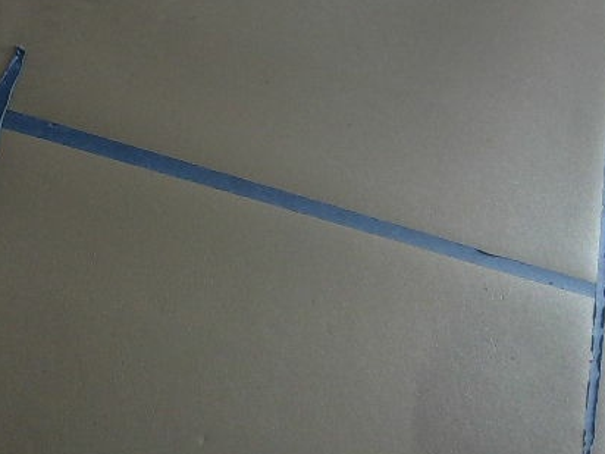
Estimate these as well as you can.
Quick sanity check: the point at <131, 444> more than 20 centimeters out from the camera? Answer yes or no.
yes
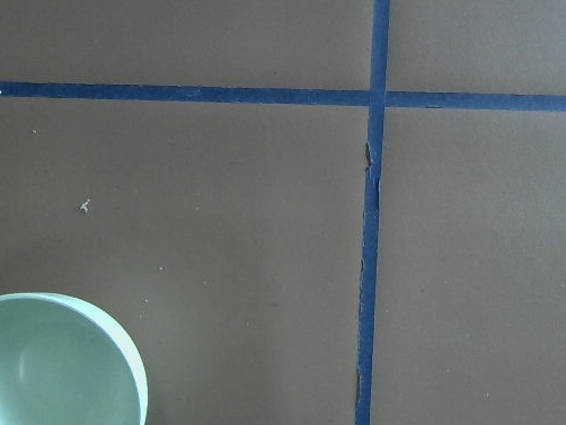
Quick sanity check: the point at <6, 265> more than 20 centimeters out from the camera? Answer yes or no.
yes
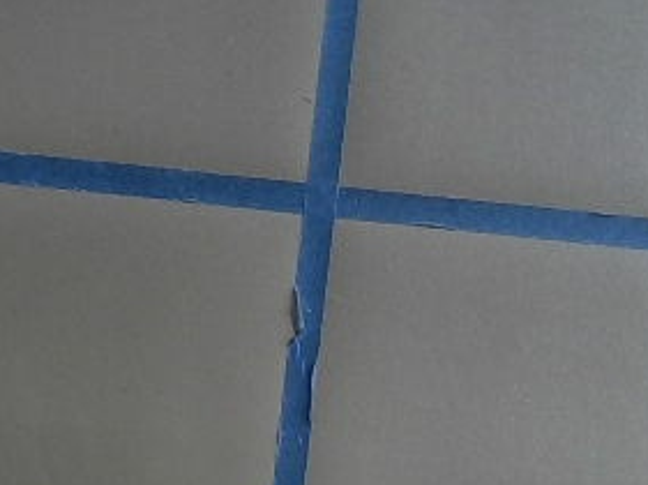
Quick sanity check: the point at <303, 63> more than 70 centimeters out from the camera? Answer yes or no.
no
